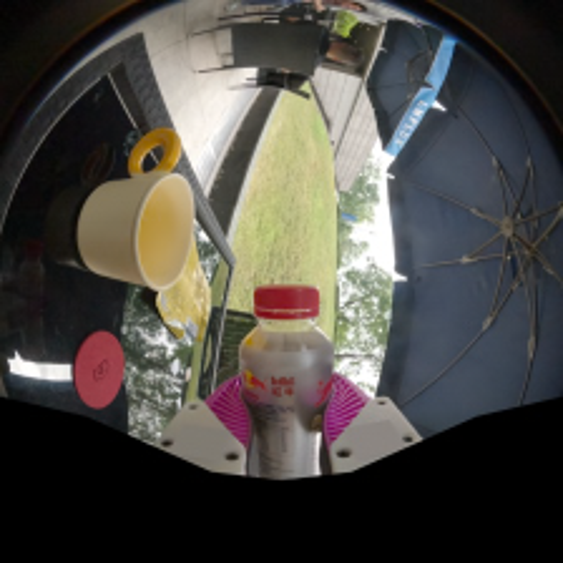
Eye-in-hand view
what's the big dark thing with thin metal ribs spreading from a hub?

an open umbrella

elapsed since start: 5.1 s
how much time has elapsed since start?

5.1 s

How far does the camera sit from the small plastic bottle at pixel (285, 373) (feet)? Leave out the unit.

0.3

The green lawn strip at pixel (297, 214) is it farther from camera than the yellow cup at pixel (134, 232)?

yep

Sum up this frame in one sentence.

A fisheye wrist view outdoors shows a gripper holding a red-capped bottle, with a cup on a dark glossy surface to the left and a dark umbrella to the right.

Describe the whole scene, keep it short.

The gripper has a red-capped bottle between its magenta ribbed fingers. On the left, a dark reflective surface has a cream cup with a yellow interior, a yellow ring, a crumpled yellow item and a red disc. Behind are a strip of grass, paving and trees, with a dark umbrella filling the right side.

